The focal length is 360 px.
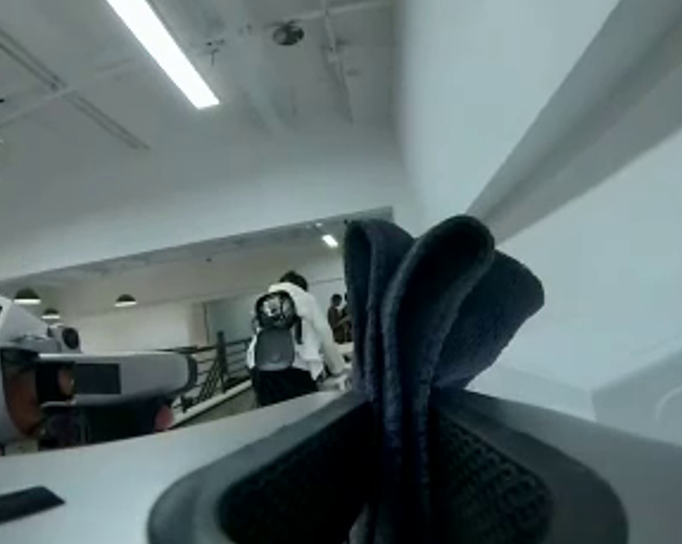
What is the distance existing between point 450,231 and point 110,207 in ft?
15.55

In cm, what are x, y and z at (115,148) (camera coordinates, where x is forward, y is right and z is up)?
(387.0, -273.8, 136.0)

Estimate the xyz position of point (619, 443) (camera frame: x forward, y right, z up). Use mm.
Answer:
(63, 59, -41)

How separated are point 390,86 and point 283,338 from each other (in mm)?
2379

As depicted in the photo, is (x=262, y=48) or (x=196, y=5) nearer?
(x=196, y=5)

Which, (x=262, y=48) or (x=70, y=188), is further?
(x=70, y=188)

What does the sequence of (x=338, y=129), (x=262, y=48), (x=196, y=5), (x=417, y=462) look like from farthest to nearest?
(x=338, y=129)
(x=262, y=48)
(x=196, y=5)
(x=417, y=462)

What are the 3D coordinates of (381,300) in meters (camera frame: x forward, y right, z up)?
(0.100, 0.011, -0.008)

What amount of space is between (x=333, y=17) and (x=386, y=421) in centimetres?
265.0

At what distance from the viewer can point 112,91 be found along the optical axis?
2948mm

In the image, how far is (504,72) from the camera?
29.82 inches

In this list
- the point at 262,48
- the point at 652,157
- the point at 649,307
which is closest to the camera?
the point at 652,157

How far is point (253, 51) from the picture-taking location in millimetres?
2597

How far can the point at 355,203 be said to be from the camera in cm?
360.5

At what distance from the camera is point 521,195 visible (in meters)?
1.22

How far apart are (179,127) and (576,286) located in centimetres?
408.3

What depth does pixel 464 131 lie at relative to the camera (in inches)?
48.23

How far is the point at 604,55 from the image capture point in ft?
1.45

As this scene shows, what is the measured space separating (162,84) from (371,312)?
12.324ft

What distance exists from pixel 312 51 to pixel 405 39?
3.637 feet

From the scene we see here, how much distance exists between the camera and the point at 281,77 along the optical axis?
9.872 feet

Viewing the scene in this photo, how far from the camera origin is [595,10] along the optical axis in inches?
14.54

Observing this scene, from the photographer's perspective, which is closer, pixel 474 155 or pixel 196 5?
pixel 474 155
